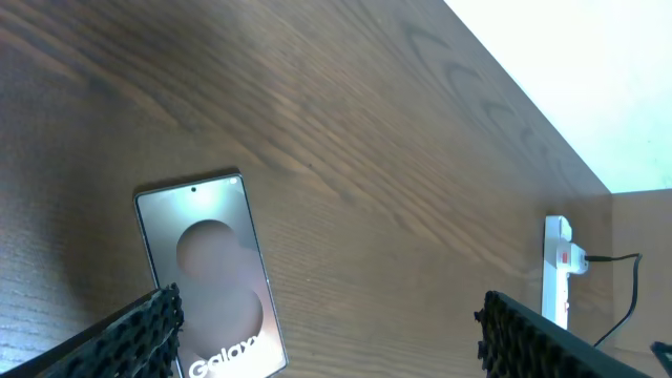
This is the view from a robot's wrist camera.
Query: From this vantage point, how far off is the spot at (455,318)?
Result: It's roughly 17.4 in from the lens.
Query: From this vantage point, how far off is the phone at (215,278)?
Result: It's roughly 9.8 in from the lens.
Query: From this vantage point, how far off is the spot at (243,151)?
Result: It's roughly 11.1 in from the lens.
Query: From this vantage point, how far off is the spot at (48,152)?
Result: It's roughly 8.1 in from the lens.
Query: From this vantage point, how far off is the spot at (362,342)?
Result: It's roughly 13.5 in from the lens.
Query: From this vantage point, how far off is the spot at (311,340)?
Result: It's roughly 12.1 in from the lens.
